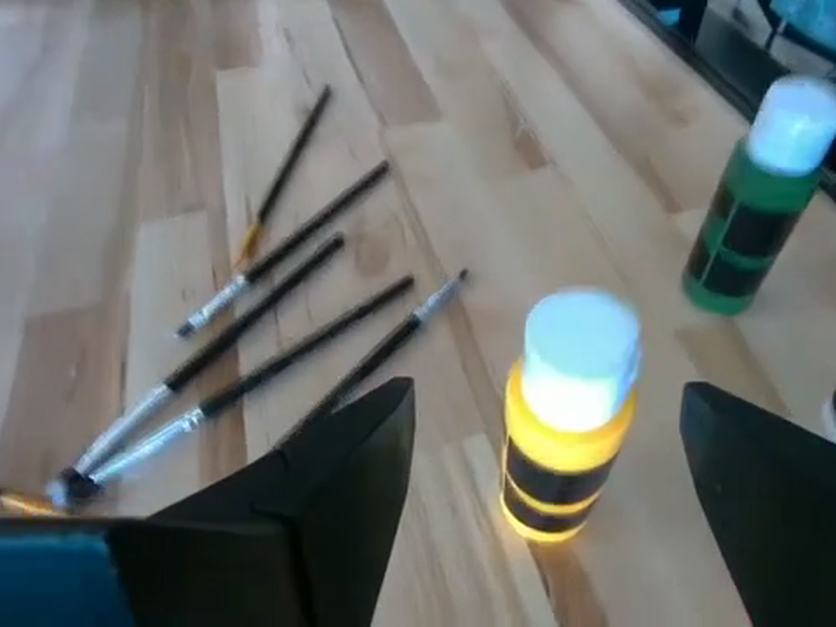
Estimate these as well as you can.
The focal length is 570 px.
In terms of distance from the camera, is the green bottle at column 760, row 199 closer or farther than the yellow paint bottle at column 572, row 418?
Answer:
farther
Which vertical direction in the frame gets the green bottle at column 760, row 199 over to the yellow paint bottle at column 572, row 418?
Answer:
down
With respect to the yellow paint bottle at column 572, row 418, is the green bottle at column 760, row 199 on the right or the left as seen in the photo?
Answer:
right
